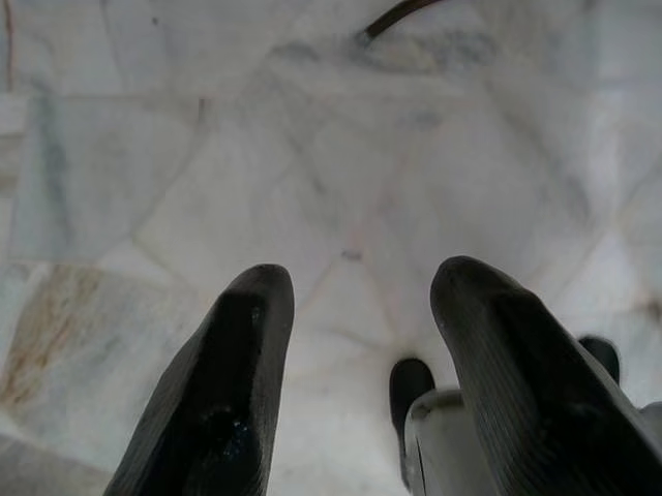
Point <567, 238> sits 0.66 m from the camera.
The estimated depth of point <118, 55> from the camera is 0.84 m.
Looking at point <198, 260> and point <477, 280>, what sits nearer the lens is point <477, 280>.
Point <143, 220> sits 0.78 m from the camera.
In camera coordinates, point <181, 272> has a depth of 0.74 m.
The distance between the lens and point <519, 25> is 0.73 m.
